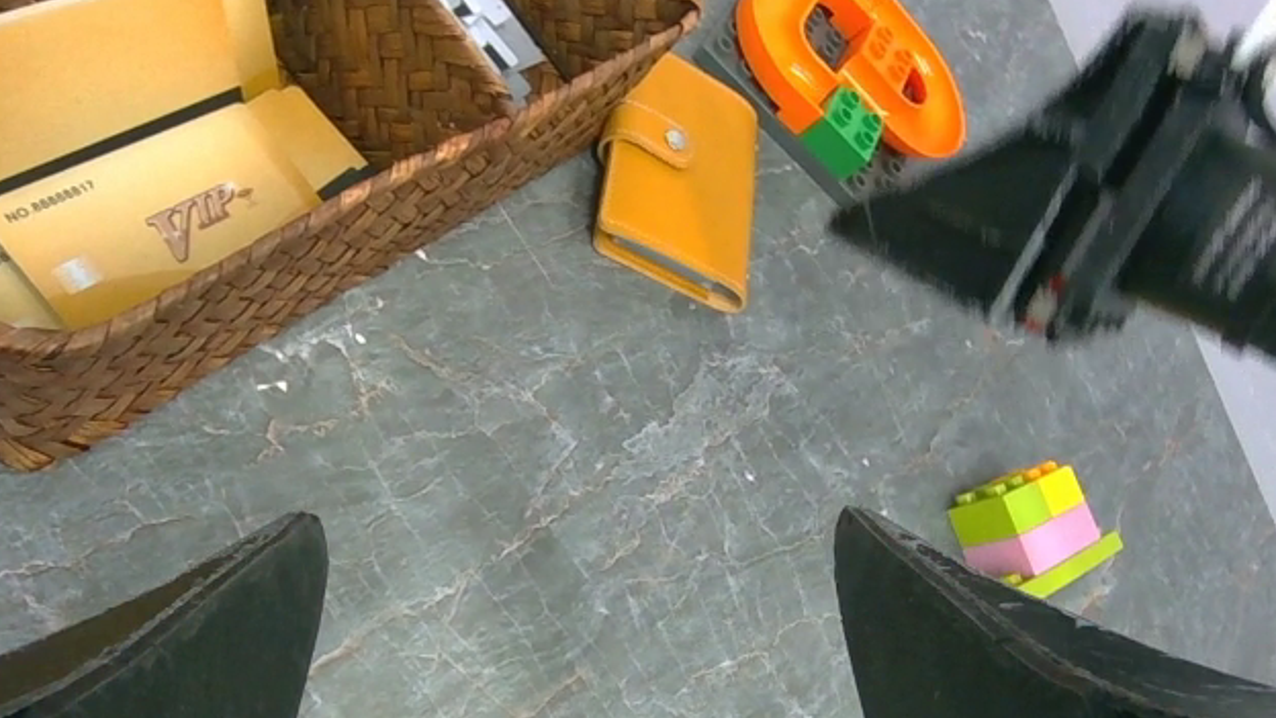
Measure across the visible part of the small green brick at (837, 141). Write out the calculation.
True size ~ 3.8 cm
Edges: (818, 160), (871, 108)
Size in the image = sqrt((871 - 818)**2 + (160 - 108)**2) = 74 px
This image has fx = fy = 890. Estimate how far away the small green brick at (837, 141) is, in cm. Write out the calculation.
Distance = focal length * true size / size in the image = 890 * 3.8 / 74 = 45.7 cm
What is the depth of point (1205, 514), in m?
0.558
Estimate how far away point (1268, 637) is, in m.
0.552
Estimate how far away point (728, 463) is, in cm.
36.0
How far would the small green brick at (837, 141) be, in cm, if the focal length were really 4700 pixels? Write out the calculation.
Distance = focal length * true size / size in the image = 4700 * 3.8 / 74 = 241.4 cm
